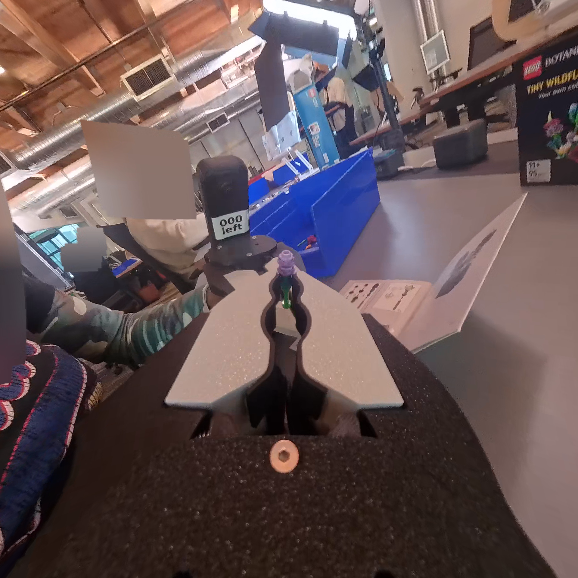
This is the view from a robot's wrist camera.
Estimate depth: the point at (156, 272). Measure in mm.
The camera is 4415 millimeters from the point at (156, 272).
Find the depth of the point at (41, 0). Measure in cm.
259.8 centimeters or so.
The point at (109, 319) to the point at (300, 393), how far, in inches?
16.1 inches
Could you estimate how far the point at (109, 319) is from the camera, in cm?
It's about 37.4 centimeters away.
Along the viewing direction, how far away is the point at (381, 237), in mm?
371 millimeters from the camera.
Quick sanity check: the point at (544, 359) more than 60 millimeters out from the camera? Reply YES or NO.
YES
